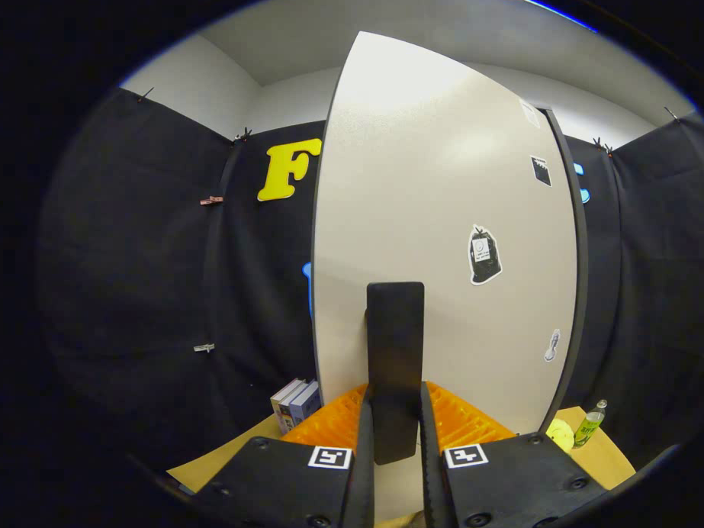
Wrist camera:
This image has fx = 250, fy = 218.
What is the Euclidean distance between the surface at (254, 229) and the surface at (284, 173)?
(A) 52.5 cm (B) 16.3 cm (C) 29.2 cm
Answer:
(C) 29.2 cm
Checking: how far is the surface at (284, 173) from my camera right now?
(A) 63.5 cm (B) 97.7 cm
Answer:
(B) 97.7 cm
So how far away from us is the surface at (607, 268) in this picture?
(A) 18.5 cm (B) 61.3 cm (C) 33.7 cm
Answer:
(B) 61.3 cm
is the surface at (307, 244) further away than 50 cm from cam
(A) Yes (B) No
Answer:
(A) Yes
